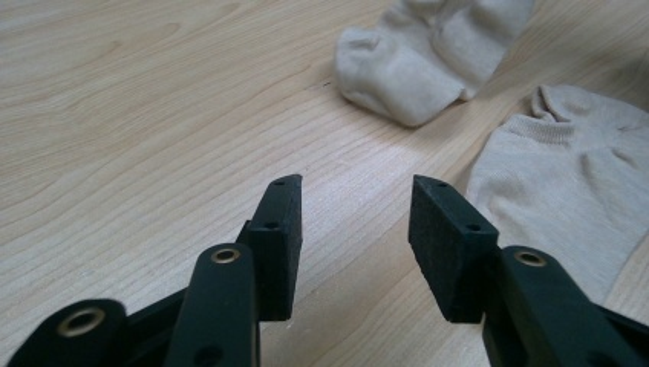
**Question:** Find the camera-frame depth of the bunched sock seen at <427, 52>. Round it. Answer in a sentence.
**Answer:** Its depth is about 19 centimetres.

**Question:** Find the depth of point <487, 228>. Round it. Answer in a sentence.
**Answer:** Its depth is about 7 centimetres.

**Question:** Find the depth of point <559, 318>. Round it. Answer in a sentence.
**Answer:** Its depth is about 5 centimetres.

